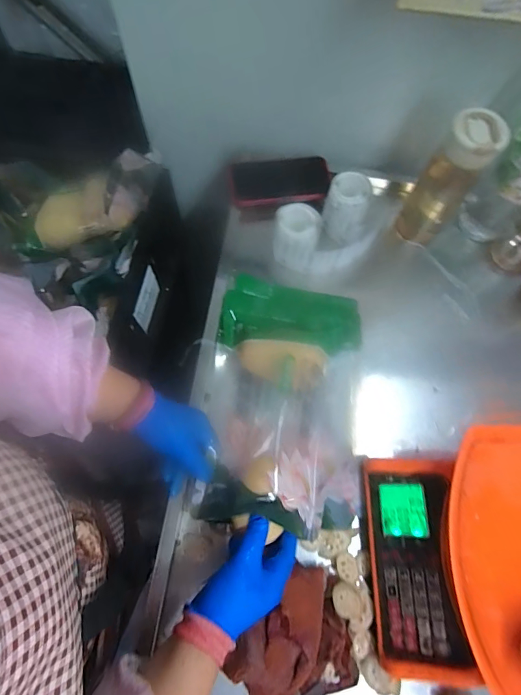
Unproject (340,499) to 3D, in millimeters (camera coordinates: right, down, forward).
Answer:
(104, 197, 515)

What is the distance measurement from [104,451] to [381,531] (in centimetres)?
93.6

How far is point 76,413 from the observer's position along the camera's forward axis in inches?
15.86

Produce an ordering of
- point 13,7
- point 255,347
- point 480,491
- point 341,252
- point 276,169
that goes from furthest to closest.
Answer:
point 13,7
point 276,169
point 341,252
point 255,347
point 480,491

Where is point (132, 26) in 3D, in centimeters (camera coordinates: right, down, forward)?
(-23.5, -59.0, 74.0)

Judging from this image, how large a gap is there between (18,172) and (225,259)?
40.9 centimetres

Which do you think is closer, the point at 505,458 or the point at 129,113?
the point at 505,458

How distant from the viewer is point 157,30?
28.25 inches

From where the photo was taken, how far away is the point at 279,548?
1.424 ft

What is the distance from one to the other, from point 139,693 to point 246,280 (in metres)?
0.487

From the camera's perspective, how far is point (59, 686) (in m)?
0.226

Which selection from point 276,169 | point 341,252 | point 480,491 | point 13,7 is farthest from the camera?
point 13,7

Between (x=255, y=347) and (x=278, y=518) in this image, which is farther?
(x=255, y=347)

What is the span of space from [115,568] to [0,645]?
1153 millimetres

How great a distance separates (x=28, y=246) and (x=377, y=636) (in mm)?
744

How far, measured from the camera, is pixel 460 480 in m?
0.435

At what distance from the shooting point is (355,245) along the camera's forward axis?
0.598m

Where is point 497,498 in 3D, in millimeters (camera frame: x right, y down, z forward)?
(259, 165, 433)

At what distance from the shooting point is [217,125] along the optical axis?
2.647ft

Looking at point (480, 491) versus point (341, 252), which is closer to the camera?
point (480, 491)

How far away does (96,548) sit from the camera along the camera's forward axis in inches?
16.47

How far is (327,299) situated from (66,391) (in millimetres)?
389

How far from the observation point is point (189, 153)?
86.6 cm
